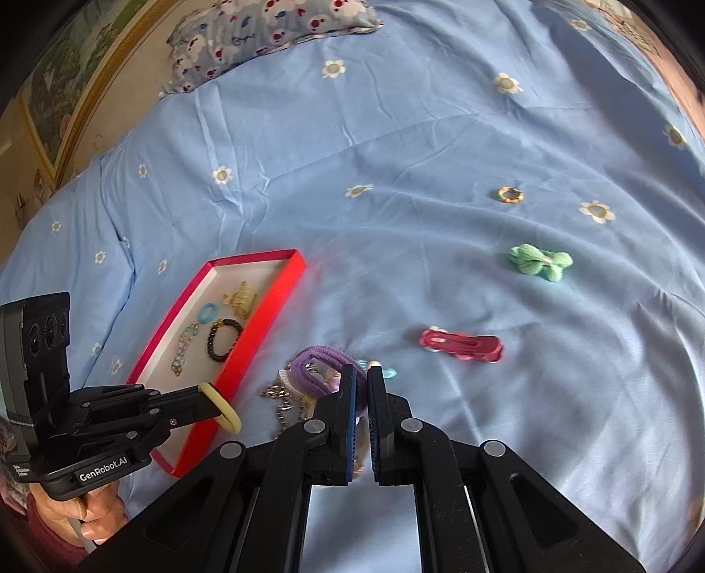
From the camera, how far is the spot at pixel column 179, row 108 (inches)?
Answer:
I'd estimate 16.9 in.
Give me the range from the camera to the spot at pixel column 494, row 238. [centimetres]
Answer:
It's 22.2 cm away.
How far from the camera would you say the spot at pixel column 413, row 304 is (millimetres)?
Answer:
I'd say 224 mm.
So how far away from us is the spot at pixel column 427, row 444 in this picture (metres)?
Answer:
Roughly 0.070 m from the viewpoint.
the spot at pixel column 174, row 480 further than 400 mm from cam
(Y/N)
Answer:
N
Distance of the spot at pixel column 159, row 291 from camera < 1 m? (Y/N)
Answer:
Y
